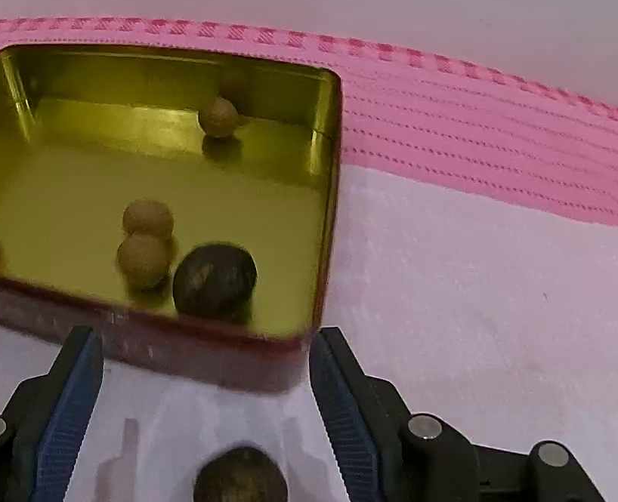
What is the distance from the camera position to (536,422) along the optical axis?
19.4cm

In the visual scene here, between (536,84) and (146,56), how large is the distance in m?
0.333

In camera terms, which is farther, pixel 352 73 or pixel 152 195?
pixel 352 73

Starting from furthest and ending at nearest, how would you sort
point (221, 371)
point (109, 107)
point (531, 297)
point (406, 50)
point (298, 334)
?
point (406, 50) > point (109, 107) > point (531, 297) > point (221, 371) > point (298, 334)

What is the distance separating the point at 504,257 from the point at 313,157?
12.9 cm

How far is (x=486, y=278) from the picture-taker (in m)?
0.241

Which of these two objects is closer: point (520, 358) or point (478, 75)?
point (520, 358)

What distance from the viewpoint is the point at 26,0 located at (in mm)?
346

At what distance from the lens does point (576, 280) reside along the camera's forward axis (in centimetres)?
24.9

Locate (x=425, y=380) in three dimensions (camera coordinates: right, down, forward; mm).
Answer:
(55, 58, 202)

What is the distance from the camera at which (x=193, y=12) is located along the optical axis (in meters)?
0.361

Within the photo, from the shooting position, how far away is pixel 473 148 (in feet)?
1.004

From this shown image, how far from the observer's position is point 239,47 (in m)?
0.348

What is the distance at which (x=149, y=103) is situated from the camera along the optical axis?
286 mm

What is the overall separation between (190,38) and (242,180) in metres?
0.173

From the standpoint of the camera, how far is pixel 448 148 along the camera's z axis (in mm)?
302

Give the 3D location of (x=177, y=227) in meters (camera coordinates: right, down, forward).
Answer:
(-0.068, -0.012, 0.234)

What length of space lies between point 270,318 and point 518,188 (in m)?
0.191

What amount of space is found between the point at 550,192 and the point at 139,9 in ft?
1.219

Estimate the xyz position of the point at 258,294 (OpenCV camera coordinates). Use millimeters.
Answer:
(-23, 20, 218)

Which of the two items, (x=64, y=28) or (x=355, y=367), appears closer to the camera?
(x=355, y=367)

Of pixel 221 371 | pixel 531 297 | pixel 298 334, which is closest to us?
pixel 298 334

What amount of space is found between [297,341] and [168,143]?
17.3 centimetres
